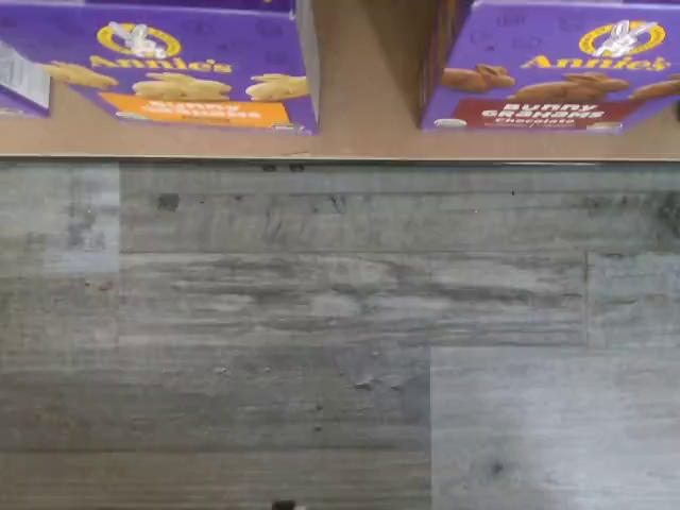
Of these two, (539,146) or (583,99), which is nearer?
(583,99)

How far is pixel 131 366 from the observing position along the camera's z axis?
1.675 ft

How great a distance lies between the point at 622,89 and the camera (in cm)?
34.1

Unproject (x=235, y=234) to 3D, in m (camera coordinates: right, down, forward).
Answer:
(-0.091, -0.026, 0.514)

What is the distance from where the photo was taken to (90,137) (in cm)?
44.7

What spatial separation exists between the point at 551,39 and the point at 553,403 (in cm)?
31.8

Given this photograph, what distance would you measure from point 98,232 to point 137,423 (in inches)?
6.10

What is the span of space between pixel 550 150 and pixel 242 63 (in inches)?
9.47

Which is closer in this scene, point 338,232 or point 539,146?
point 539,146

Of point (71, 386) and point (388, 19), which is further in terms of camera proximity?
point (71, 386)

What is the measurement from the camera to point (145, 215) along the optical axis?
51.4cm

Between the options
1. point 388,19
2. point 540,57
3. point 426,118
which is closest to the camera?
point 540,57

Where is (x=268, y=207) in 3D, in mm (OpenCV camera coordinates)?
(-65, -47, 514)

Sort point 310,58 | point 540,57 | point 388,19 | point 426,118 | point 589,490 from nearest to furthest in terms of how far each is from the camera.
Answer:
point 540,57 < point 310,58 < point 426,118 < point 388,19 < point 589,490

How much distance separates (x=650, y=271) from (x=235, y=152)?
13.21 inches

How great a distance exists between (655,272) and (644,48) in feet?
0.897

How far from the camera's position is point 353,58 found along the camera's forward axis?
446 mm

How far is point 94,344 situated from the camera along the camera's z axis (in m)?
0.511

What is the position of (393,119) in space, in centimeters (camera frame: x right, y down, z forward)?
(3.1, -10.2, 44.7)

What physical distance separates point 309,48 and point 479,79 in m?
0.090

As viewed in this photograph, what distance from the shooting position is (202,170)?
51.5 centimetres

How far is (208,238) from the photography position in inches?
20.21

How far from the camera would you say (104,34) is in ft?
0.891
